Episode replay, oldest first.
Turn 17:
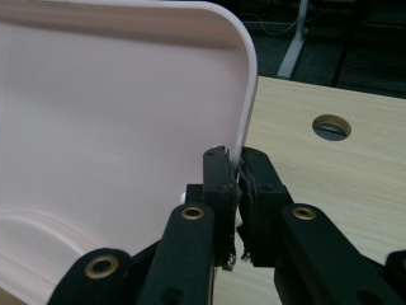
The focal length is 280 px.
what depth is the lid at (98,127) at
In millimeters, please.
183
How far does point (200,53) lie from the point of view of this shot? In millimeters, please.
152
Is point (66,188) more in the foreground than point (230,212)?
No.
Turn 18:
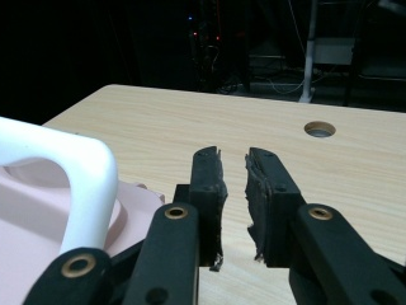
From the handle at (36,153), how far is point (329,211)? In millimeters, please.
132
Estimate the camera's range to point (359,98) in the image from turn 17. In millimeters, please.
398
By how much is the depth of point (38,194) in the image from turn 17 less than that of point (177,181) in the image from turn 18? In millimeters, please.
202
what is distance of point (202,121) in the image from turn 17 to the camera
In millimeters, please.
157
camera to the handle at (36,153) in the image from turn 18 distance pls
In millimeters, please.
135
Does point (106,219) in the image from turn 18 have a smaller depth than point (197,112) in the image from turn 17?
Yes.
